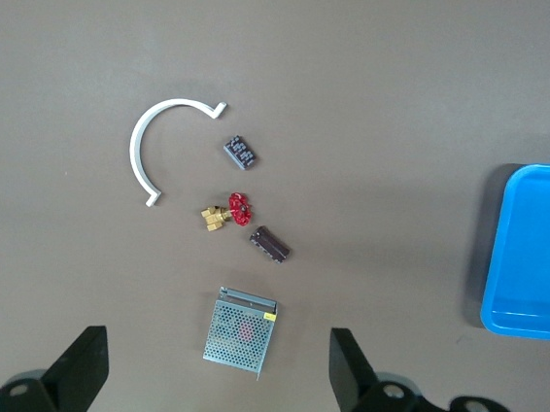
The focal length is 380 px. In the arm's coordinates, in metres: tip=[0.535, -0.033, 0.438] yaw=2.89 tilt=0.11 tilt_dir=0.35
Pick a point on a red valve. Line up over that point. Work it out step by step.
Red valve: pixel (237, 201)
Going straight down, the gripper lands at: (260, 203)
Error right in the image ≈ -0.033 m
Error up in the image ≈ 0.008 m
Image right, in the arm's axes = (cos(yaw), sin(yaw)) = (cos(2.89), sin(2.89)) = (-0.969, 0.249)
Image up, in the arm's axes = (-sin(yaw), cos(yaw)) = (-0.249, -0.969)
Move = error right × image right + error up × image up = -0.033 × (-0.969, 0.249) + 0.008 × (-0.249, -0.969) = (0.030, -0.016) m
Goal = tip + move = (0.535, -0.033) + (0.030, -0.016) = (0.565, -0.049) m
Length of the move = √(0.030² + (-0.016)²) = 0.034 m
Lined up before moving (within 0.02 m)? 0.034 ≥ 0.02, so no
